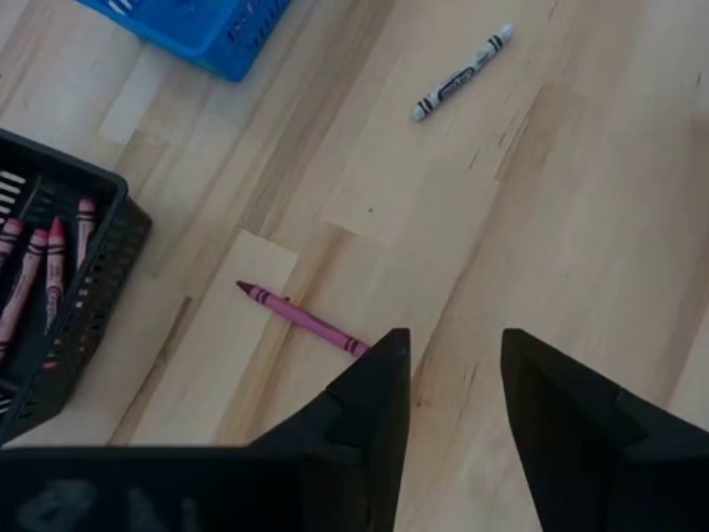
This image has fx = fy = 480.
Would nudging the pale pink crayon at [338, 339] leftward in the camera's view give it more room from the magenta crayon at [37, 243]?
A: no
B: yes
A

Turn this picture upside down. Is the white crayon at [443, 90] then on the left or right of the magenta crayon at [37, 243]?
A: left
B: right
A

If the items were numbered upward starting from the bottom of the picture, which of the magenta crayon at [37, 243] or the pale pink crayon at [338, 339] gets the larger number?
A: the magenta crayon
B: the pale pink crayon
A

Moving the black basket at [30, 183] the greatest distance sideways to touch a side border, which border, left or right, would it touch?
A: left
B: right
B

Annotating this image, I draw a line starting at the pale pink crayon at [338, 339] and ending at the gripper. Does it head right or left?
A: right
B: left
A

